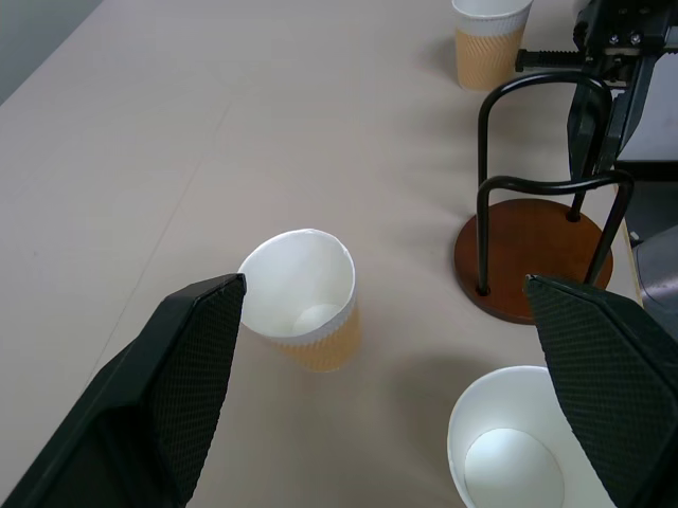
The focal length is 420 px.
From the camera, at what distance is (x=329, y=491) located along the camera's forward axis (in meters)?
0.251

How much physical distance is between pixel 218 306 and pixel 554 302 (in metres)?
0.072

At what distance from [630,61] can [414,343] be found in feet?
0.684

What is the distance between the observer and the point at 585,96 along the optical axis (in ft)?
0.741

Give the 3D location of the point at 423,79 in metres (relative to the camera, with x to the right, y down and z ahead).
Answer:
(0.088, -0.187, 0.436)

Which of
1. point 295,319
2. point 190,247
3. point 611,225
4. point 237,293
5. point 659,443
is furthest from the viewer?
point 190,247

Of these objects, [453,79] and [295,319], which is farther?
[453,79]

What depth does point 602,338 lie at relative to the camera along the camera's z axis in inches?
2.89

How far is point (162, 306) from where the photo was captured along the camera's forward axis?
0.249 feet

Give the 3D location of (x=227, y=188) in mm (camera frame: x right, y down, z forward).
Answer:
(-112, -68, 414)

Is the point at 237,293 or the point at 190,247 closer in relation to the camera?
the point at 237,293

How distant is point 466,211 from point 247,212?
19.8 centimetres

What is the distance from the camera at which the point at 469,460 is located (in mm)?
236

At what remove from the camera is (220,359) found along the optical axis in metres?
0.085

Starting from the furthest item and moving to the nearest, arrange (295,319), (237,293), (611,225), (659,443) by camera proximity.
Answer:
1. (295,319)
2. (611,225)
3. (237,293)
4. (659,443)

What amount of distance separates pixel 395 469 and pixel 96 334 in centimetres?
27.4

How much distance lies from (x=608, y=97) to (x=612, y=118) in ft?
0.036

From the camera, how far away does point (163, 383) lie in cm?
6.2

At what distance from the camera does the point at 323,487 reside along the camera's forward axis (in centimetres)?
25.2

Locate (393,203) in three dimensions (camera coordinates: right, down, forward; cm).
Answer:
(4.6, -4.6, 36.0)

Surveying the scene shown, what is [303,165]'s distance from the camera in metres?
0.408

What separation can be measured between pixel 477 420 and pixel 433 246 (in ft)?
0.498
